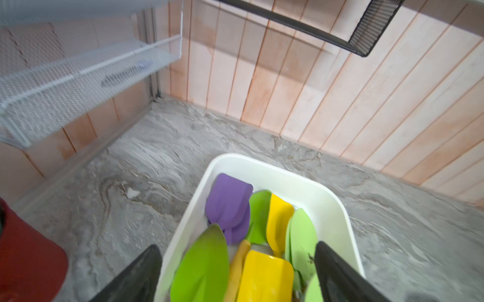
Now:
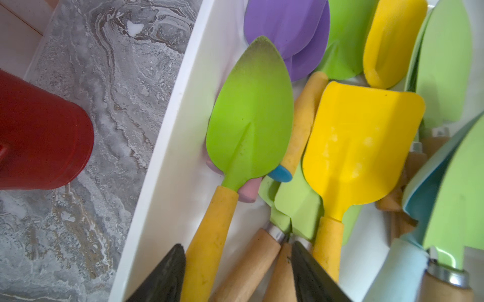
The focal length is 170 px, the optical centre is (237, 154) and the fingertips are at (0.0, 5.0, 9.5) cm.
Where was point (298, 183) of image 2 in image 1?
out of view
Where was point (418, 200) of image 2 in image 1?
out of view
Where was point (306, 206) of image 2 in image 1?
out of view
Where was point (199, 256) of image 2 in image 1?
out of view
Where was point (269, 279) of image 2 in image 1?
out of view
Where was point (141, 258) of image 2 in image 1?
out of view
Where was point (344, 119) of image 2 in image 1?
[258, 275]
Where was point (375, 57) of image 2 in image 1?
[274, 233]
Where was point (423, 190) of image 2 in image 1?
out of view
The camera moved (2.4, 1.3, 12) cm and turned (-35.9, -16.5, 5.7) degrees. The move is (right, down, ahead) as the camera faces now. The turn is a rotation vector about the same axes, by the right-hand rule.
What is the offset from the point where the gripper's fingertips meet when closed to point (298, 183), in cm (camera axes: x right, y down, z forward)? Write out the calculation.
In image 1: out of view, so can't triangulate
Estimated depth ≈ 14.0 cm
Right of the camera ≈ 5.0 cm
Down from the camera ≈ 2.2 cm
From the fingertips = (right, down, depth) - fingertips = (5.0, 2.2, 14.0) - (0.0, 5.0, 9.5) = (5.0, -2.8, 4.5) cm
Would the fingertips close on that exact spot? no
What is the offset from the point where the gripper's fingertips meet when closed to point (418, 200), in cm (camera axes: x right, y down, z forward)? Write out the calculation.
In image 1: out of view, so can't triangulate
Estimated depth ≈ 10.6 cm
Right of the camera ≈ 11.3 cm
Down from the camera ≈ 2.7 cm
From the fingertips = (right, down, depth) - fingertips = (11.3, 2.7, 10.6) - (0.0, 5.0, 9.5) = (11.3, -2.3, 1.1) cm
Would the fingertips close on that exact spot? no
